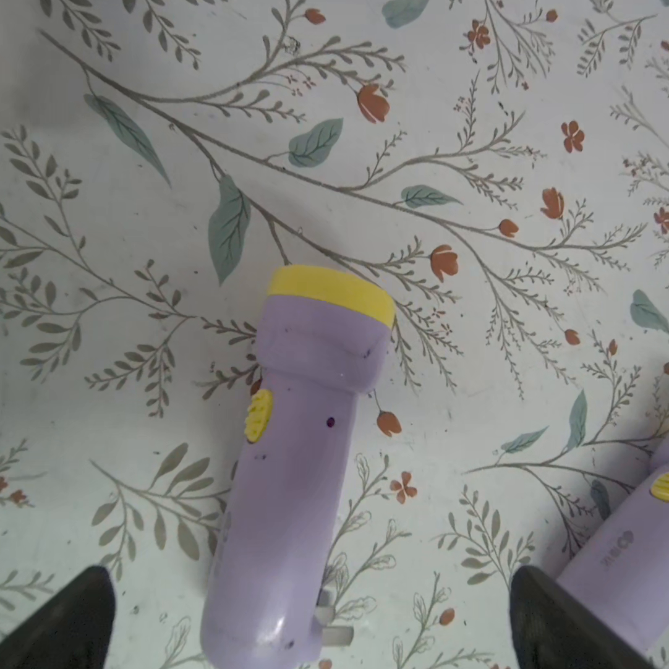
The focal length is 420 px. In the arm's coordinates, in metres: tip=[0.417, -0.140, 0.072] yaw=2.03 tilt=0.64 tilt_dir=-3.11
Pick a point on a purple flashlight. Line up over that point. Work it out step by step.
Purple flashlight: at (323, 333)
Going straight down, the gripper lands at: (287, 541)
Error right in the image ≈ 0.009 m
Error up in the image ≈ 0.059 m
Image right, in the arm's axes = (cos(yaw), sin(yaw)) = (cos(2.03), sin(2.03)) = (-0.443, 0.896)
Image up, in the arm's axes = (-sin(yaw), cos(yaw)) = (-0.896, -0.443)
Move = error right × image right + error up × image up = 0.009 × (-0.443, 0.896) + 0.059 × (-0.896, -0.443) = (-0.057, -0.018) m
Goal = tip + move = (0.417, -0.140) + (-0.057, -0.018) = (0.360, -0.158) m
Length of the move = √((-0.057)² + (-0.018)²) = 0.060 m
Already lined up (within 0.02 m)? 0.060 ≥ 0.02, so no
